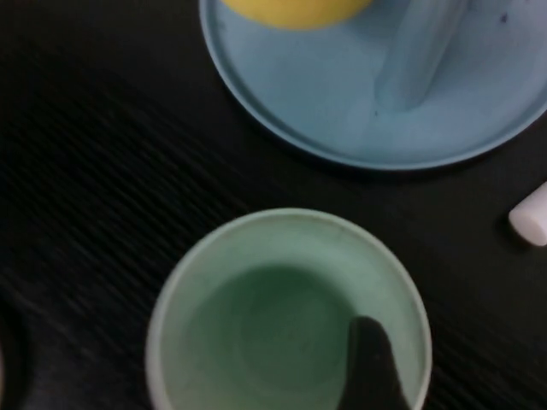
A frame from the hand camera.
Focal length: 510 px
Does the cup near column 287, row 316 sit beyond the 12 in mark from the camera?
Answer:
No
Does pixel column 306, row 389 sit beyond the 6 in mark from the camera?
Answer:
Yes
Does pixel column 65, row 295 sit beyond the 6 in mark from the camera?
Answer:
Yes
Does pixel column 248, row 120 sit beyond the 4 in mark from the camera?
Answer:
Yes
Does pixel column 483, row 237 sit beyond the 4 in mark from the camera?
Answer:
Yes
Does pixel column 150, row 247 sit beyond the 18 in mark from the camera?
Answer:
No
